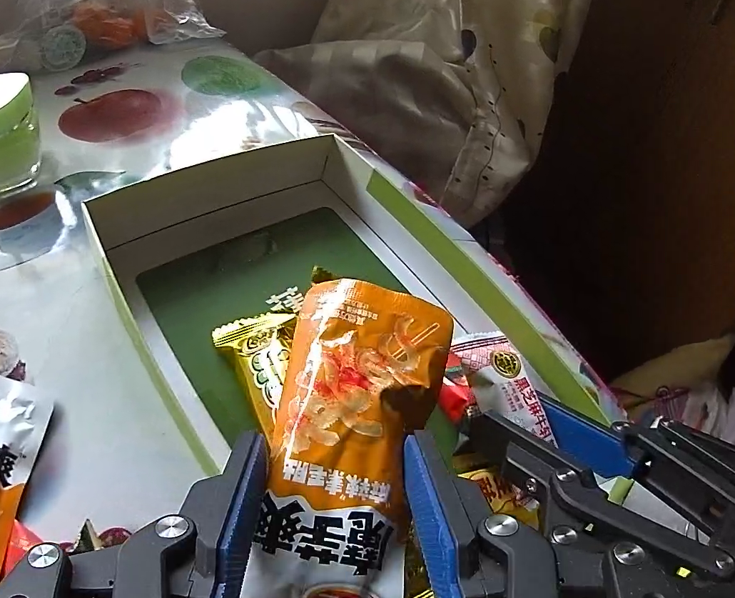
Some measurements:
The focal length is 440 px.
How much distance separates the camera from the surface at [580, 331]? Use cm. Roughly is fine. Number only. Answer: 91
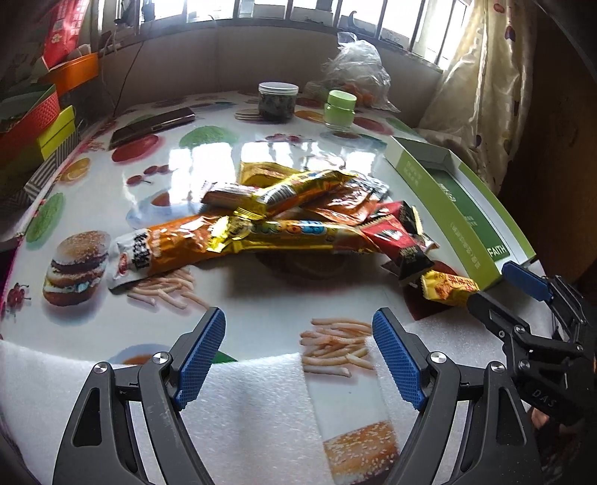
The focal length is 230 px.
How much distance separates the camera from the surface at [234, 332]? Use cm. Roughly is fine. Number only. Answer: 14
